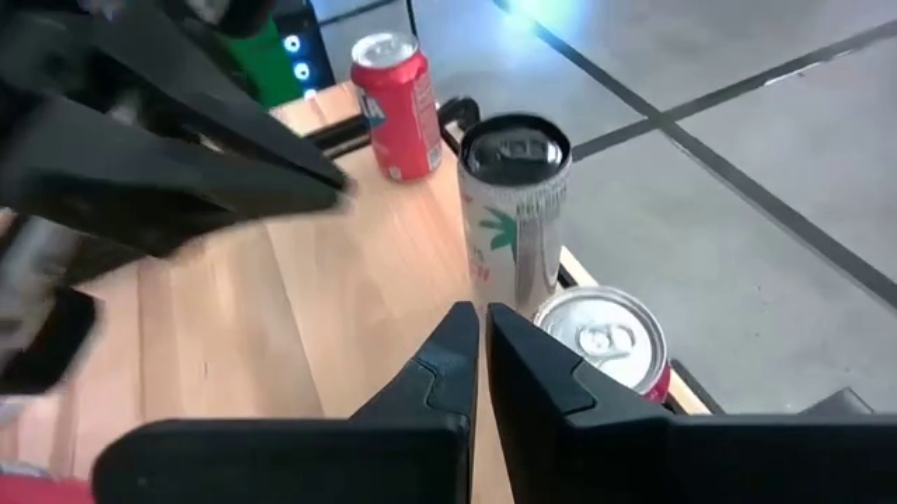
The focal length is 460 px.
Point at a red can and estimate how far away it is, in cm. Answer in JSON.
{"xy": [390, 67], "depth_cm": 35.2}
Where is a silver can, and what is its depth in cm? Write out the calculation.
Pixel: (515, 146)
Edge pixels: (463, 208), (559, 218)
Size in the image = √((559 - 463)² + (218 - 208)²) = 97 px
Physical size ≈ 4.8 cm
Depth = focal length × physical size / size in the image = 460 × 4.8 / 97 = 22.8 cm
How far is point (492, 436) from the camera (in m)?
0.29
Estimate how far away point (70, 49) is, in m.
0.12
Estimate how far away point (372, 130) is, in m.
0.40
